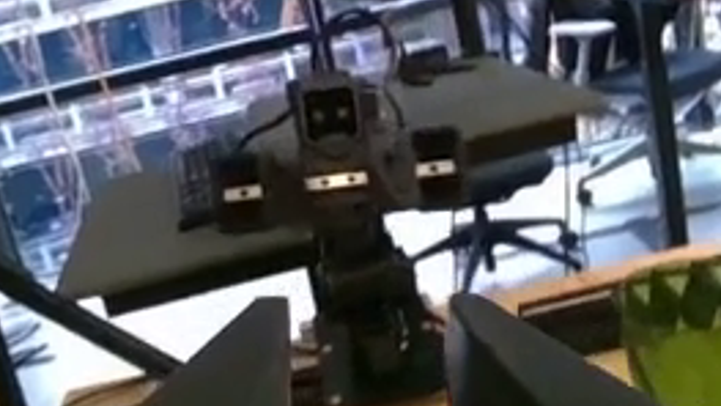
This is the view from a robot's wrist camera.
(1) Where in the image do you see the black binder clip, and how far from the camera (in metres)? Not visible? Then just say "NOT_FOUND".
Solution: NOT_FOUND
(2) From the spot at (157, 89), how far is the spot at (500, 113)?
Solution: ~3.08 m
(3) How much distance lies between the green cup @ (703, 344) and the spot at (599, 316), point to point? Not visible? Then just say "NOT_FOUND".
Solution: ~0.42 m
